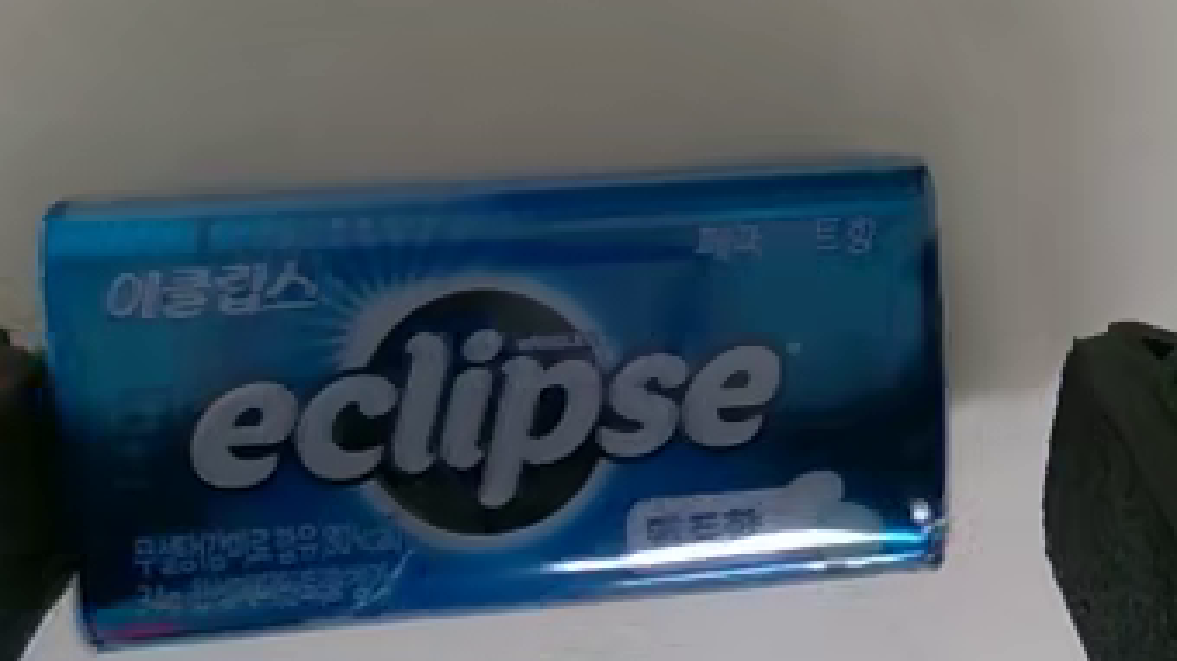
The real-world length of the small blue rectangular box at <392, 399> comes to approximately 7.0 cm.
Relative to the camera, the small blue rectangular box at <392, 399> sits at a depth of 10.6 cm.
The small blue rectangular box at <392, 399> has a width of 3.3 cm.
